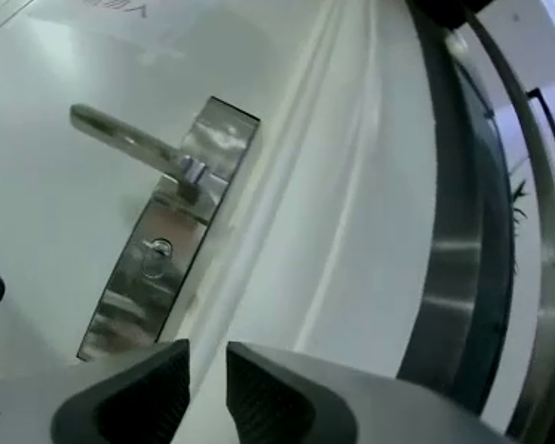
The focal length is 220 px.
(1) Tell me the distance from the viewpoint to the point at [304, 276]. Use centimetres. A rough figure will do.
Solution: 21 centimetres
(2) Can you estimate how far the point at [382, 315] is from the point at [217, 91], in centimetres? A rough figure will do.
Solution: 35 centimetres
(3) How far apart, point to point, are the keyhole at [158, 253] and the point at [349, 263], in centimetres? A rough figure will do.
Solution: 21 centimetres
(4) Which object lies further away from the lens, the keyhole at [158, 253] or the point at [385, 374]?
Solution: the point at [385, 374]
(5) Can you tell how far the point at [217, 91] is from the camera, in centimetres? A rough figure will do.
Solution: 26 centimetres
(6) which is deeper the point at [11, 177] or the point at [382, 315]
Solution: the point at [382, 315]
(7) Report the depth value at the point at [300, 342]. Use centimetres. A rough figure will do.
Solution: 19 centimetres
